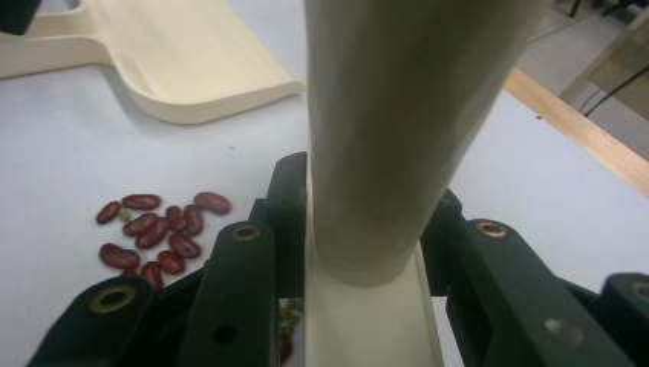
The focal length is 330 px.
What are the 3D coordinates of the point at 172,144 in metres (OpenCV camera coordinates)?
(-0.084, -0.021, 0.184)

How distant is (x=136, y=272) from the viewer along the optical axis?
5.51 inches

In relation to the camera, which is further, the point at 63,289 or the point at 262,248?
the point at 63,289

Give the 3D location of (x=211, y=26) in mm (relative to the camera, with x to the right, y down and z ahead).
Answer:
(-87, -122, 257)

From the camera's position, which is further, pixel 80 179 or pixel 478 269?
pixel 80 179

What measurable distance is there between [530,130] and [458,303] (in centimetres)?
25.3

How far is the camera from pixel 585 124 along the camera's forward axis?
13.27 inches

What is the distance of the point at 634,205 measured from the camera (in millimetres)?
248

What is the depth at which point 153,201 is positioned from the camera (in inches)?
6.29

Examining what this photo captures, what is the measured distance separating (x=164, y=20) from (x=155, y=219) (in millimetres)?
172

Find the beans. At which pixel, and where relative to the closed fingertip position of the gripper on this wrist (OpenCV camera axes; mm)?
(288, 311), offset (-24, 49, 32)

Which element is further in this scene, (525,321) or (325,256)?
(325,256)

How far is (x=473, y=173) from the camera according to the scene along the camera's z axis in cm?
22.7

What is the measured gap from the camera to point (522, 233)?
0.673 feet

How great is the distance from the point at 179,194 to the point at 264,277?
0.12 metres

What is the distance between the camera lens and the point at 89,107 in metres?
0.19

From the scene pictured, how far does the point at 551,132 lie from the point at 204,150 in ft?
0.91

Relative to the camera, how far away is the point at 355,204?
0.06 m
